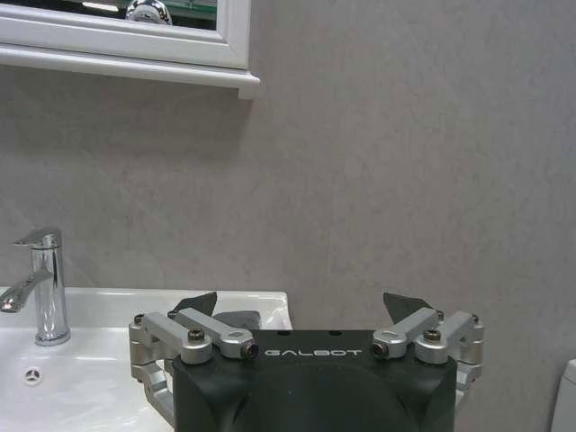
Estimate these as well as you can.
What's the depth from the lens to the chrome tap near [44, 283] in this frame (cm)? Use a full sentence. The estimated depth of the chrome tap near [44, 283] from the camera is 55.3 centimeters.
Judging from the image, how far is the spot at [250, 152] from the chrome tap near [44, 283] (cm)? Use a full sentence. The segment joining the spot at [250, 152] and the chrome tap near [44, 283] has a length of 40.5 centimeters.
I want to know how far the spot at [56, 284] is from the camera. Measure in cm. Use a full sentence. From the lens, the spot at [56, 284] is about 56.5 centimeters away.
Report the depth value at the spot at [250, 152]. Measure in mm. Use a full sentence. Seen from the camera, the spot at [250, 152] lies at a depth of 657 millimeters.
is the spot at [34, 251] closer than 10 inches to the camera no
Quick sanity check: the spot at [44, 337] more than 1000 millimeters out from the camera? no
